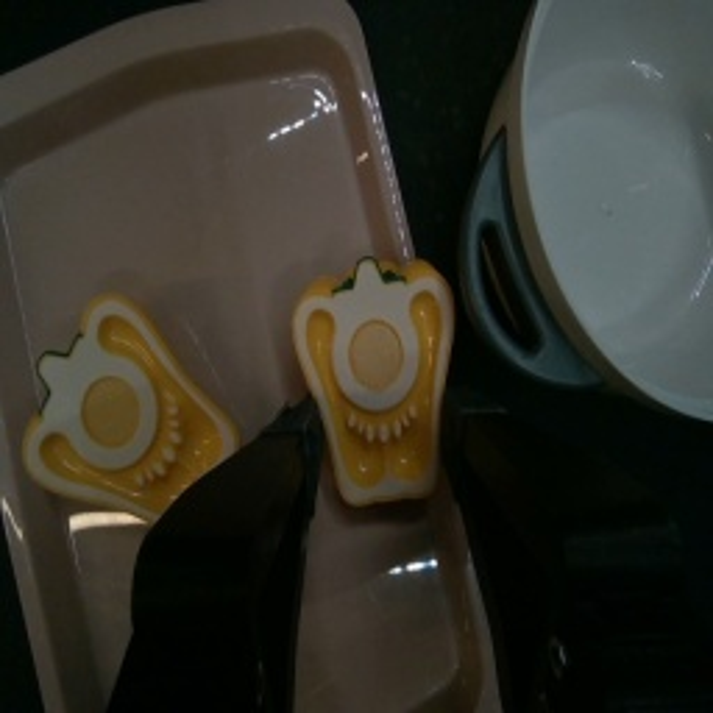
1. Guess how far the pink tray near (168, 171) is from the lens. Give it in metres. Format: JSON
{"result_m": 0.156}
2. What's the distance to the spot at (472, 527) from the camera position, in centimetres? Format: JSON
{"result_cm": 11.8}
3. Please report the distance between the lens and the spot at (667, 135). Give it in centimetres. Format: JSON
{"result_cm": 16.9}
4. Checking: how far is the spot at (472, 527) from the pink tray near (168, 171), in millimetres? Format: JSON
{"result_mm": 135}
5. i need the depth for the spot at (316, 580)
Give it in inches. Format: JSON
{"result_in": 6.0}
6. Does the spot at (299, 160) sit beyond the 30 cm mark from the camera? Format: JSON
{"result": false}
